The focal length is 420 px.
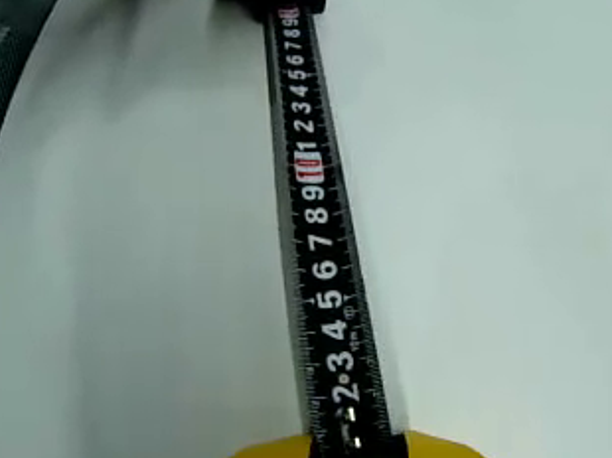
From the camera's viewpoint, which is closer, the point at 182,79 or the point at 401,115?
the point at 401,115

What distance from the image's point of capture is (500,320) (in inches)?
5.21

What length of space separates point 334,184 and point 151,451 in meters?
0.121

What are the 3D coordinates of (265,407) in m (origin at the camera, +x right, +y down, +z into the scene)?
(-0.015, 0.061, 0.135)

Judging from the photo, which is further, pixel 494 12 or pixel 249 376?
pixel 494 12

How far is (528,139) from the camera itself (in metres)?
0.156

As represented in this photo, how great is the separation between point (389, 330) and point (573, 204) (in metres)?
0.090

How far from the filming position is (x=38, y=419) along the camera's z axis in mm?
145

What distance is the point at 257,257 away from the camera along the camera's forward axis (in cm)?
15.6

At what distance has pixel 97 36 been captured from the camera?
0.764ft

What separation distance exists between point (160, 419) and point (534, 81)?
0.215 metres

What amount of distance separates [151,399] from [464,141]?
0.529 ft

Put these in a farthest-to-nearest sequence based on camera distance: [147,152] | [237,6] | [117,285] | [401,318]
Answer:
[237,6] > [147,152] > [117,285] > [401,318]

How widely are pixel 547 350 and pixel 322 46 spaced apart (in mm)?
169

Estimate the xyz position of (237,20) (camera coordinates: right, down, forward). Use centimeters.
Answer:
(-4.1, -11.6, 21.2)

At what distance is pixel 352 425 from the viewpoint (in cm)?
10.6

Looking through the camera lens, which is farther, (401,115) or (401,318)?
(401,115)

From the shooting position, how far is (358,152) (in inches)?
6.52

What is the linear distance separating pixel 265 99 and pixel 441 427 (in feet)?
0.501

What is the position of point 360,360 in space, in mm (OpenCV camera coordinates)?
(15, 37, 114)

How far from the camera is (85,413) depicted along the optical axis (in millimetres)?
143

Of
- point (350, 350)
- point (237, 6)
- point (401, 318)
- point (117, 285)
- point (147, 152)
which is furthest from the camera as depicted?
point (237, 6)

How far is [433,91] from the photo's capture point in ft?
0.566
